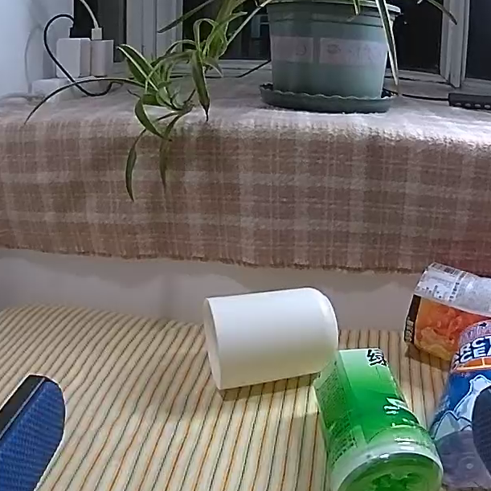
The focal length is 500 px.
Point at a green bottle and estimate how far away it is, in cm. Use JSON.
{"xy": [383, 463], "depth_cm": 24.3}
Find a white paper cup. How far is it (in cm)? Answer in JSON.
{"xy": [272, 336], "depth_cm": 36.5}
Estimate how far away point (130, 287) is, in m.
0.483
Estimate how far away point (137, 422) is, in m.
0.345
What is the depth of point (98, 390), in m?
0.378
